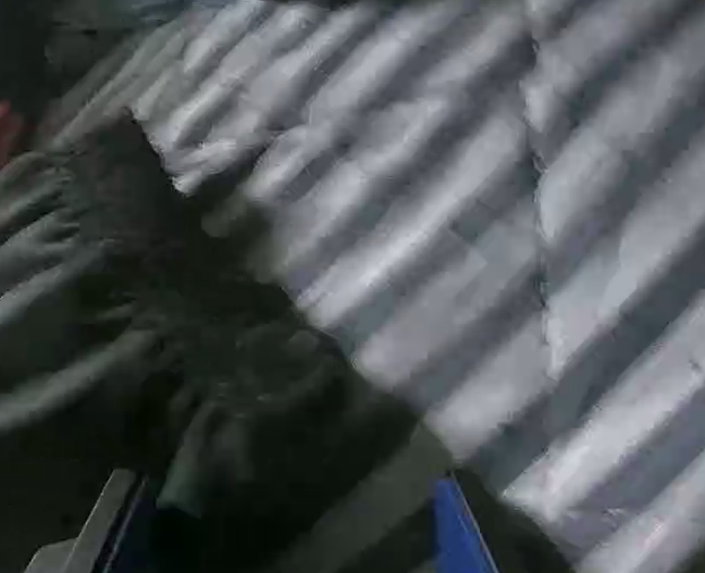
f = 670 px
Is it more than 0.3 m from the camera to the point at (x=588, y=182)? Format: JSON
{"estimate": false}
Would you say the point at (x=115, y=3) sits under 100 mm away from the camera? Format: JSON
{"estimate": false}
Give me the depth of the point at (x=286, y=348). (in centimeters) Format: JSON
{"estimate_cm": 14.1}
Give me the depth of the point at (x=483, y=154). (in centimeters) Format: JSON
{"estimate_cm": 15.0}
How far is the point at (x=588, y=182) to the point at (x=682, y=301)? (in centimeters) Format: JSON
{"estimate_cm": 3.3}
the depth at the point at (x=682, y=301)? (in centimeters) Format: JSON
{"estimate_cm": 11.7}
